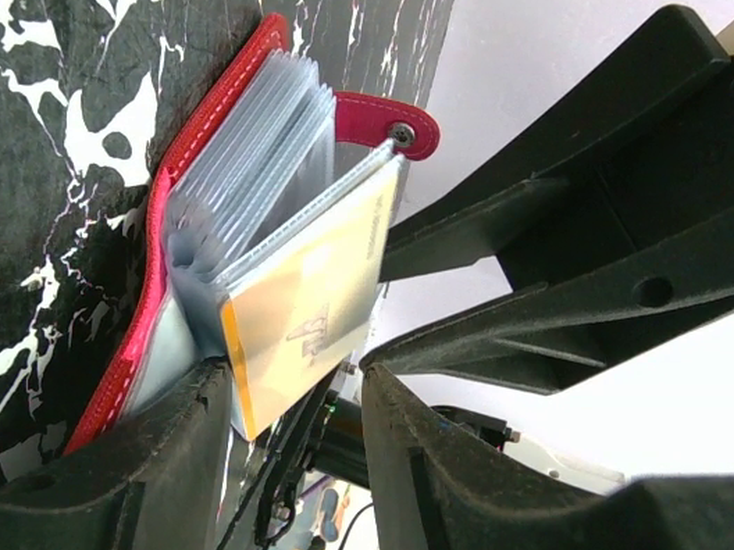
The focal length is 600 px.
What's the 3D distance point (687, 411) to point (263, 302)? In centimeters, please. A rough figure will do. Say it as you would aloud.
Seventy centimetres
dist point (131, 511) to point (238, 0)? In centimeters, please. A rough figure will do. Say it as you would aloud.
Twelve centimetres
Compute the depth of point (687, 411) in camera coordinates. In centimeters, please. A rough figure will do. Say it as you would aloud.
Seventy centimetres
